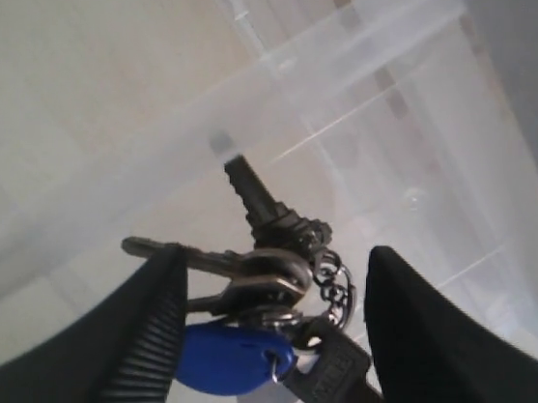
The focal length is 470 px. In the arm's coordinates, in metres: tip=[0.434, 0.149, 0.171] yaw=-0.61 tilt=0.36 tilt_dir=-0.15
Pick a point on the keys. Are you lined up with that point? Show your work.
Keys: pixel (269, 273)
Spot straight below the gripper: (265, 253)
Gap right in the image ≈ 0.001 m
Gap up in the image ≈ -0.005 m
Image right, in the arm's axes = (cos(yaw), sin(yaw)) = (cos(-0.61), sin(-0.61)) = (0.820, -0.573)
Image up, in the arm's axes = (-sin(yaw), cos(yaw)) = (0.573, 0.820)
Move = gap right × image right + gap up × image up = 0.001 × (0.820, -0.573) + (-0.005) × (0.573, 0.820) = (-0.002, -0.005) m
Goal = tip + move = (0.434, 0.149) + (-0.002, -0.005) = (0.432, 0.144) m
Distance to move = √((-0.002)² + (-0.005)²) = 0.005 m
Lined up (within 0.02 m)? 0.005 < 0.02, so yes
